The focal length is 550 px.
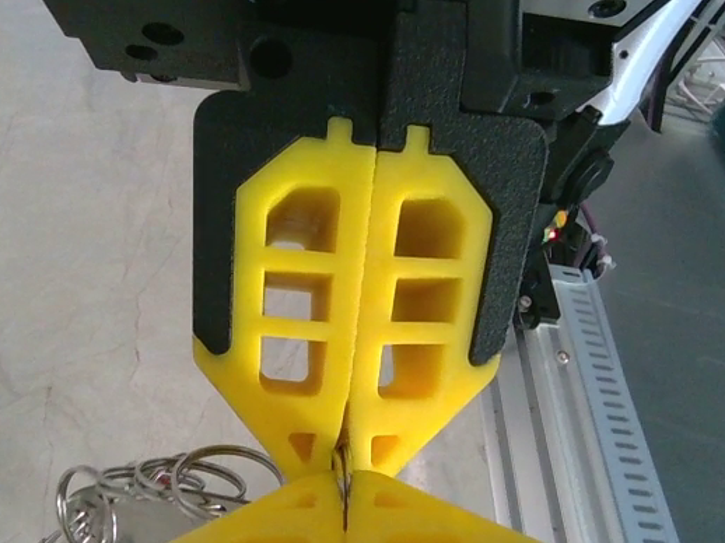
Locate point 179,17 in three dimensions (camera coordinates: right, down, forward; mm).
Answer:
(-28, -38, 83)

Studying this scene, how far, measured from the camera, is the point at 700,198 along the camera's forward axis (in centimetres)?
63.9

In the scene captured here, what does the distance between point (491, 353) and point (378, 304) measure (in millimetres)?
22

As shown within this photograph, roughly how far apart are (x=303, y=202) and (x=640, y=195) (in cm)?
61.4

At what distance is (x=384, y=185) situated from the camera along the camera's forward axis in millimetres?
82

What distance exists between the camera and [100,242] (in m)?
0.394

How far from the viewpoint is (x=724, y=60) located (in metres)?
0.893

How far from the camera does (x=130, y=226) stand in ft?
1.347

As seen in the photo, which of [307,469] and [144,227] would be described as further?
[144,227]

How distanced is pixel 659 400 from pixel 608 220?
0.204m

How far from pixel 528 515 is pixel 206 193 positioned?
33.9cm

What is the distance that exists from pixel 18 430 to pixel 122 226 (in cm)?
16.7

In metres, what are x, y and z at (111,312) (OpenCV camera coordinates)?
(-0.168, 0.028, 0.360)

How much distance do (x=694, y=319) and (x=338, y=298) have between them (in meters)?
0.520

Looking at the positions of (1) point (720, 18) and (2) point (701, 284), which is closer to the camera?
(2) point (701, 284)

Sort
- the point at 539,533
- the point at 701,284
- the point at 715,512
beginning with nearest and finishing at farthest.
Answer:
the point at 539,533 → the point at 715,512 → the point at 701,284

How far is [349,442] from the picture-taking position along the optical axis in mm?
92

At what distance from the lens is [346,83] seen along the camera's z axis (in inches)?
3.18

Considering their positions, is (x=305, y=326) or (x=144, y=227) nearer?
(x=305, y=326)

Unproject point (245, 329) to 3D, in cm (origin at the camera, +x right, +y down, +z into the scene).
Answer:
(-1.8, 0.9, 8.4)

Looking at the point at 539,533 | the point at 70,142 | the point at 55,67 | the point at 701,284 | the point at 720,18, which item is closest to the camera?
the point at 539,533

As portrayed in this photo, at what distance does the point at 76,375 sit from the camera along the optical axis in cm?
32.7

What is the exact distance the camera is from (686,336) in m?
0.487
